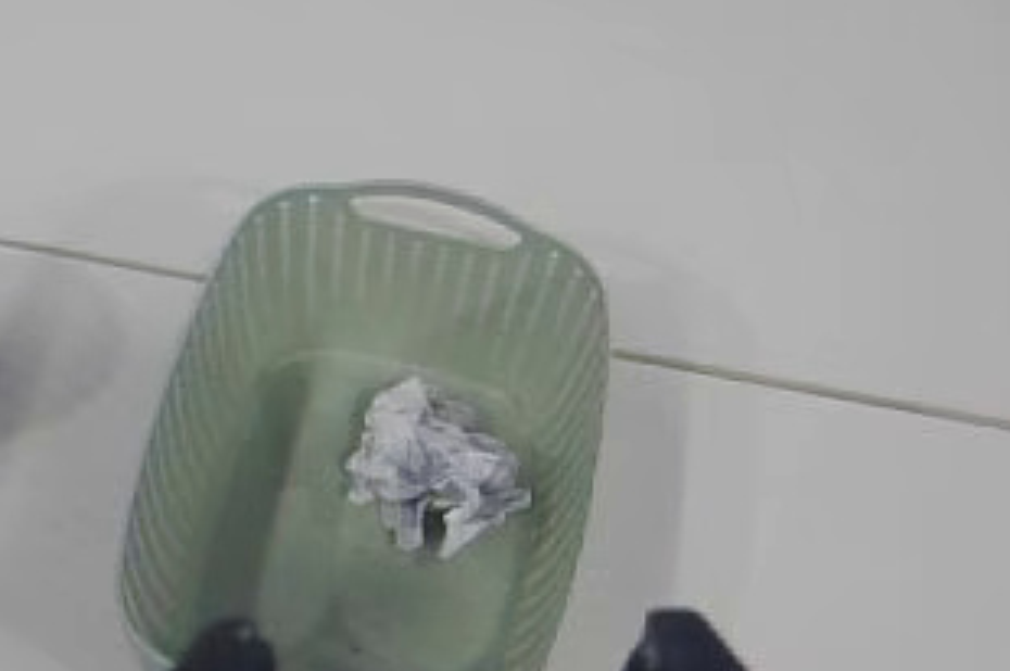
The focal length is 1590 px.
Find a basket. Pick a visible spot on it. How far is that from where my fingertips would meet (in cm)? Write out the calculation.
Where the fingertips would meet: at (444, 661), depth ≈ 12.1 cm
Basket: at (187, 486), depth ≈ 59.3 cm
Forward = object depth - fingertip depth = 59.3 - 12.1 = 47.2 cm
Right of the fingertips ≈ -10.0 cm
Down from the fingertips ≈ 3.4 cm
Total distance = √(forward² + right² + down²) = √(47.2² + (-10.0)² + 3.4²) = 48.4 cm
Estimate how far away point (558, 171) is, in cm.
76.2
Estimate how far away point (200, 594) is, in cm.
60.8
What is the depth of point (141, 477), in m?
0.550
